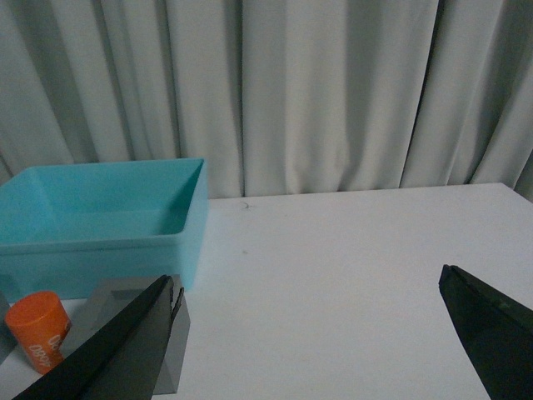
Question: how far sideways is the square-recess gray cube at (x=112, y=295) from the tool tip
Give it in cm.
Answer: left by 17.6 cm

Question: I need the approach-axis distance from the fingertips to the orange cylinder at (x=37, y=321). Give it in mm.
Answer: roughly 148 mm

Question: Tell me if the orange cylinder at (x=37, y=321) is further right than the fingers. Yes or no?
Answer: no

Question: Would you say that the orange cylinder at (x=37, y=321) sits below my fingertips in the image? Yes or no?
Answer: yes

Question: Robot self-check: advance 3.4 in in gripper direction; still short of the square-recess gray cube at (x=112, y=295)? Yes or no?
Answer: yes

